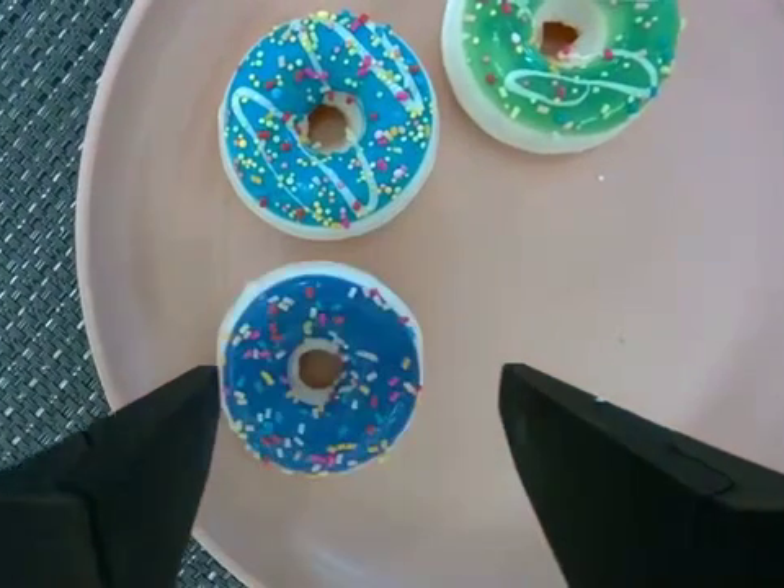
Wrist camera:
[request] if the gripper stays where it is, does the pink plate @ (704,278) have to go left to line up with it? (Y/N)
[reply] Y
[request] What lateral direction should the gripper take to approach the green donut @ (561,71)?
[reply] right
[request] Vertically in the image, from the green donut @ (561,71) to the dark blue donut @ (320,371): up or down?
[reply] down
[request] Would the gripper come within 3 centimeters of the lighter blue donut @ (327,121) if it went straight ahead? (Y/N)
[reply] N
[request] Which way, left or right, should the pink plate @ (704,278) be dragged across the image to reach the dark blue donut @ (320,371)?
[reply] left
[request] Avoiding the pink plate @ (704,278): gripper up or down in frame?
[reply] down
